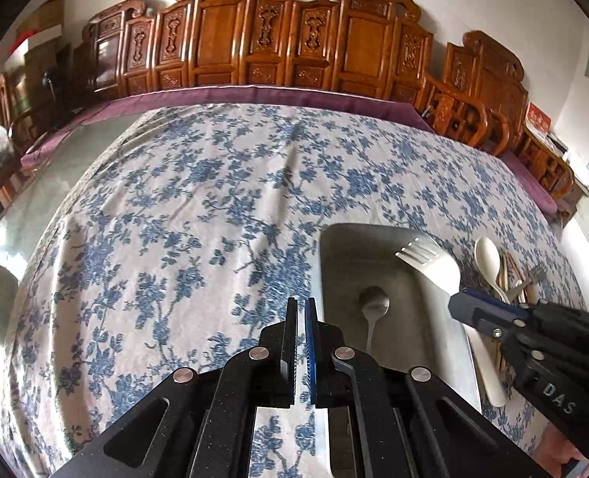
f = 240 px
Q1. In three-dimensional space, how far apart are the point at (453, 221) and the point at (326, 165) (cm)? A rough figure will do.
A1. Roughly 22 cm in a straight line.

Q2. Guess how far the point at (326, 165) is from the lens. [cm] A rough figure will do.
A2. I'd estimate 36 cm.

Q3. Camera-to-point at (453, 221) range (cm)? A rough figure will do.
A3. About 32 cm.

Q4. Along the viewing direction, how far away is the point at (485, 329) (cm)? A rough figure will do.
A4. 10 cm.

